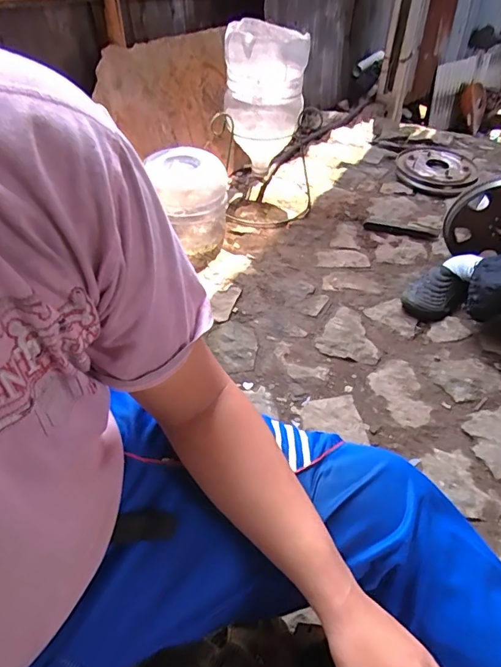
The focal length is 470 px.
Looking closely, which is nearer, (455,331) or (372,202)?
(455,331)

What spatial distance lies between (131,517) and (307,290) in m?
0.97

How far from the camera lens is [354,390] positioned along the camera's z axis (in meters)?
1.11

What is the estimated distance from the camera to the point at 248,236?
1.53 meters

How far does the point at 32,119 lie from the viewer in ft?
0.77

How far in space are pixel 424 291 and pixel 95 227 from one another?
115.4cm

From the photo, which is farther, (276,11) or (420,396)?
(276,11)

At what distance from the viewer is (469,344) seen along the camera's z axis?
1.22 metres

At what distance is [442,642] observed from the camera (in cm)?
53.3

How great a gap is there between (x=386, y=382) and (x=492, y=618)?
609 millimetres

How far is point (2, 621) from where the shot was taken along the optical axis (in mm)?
342

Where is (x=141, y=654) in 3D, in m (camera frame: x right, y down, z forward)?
(-0.105, 0.309, 0.449)

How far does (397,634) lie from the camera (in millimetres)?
455

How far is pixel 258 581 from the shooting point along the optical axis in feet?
1.66

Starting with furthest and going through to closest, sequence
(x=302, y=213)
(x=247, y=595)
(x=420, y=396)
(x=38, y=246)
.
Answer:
(x=302, y=213)
(x=420, y=396)
(x=247, y=595)
(x=38, y=246)

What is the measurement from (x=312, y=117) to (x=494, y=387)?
4.815 feet

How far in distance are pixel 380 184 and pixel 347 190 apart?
0.470ft

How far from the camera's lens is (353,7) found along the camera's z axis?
2117 mm

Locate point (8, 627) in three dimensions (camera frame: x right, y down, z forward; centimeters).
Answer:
(-18.1, 22.0, 34.9)

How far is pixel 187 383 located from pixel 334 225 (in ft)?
4.15

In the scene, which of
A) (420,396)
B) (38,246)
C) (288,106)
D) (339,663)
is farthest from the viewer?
(288,106)

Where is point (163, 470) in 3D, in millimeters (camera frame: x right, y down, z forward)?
(-95, 149, 506)
